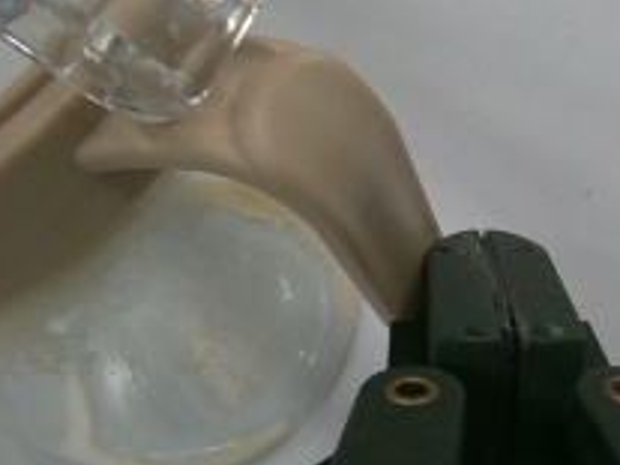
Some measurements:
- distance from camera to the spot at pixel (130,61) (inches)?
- Roughly 2.6 inches from the viewpoint.
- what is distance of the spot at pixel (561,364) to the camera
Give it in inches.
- 2.8 inches, roughly.
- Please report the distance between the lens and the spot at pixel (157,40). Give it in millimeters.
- 68 millimeters or so.
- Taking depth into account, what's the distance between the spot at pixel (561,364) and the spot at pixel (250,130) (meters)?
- Estimated: 0.044 meters.
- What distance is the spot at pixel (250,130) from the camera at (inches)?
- Estimated at 2.7 inches.
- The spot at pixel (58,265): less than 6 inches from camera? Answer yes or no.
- Yes
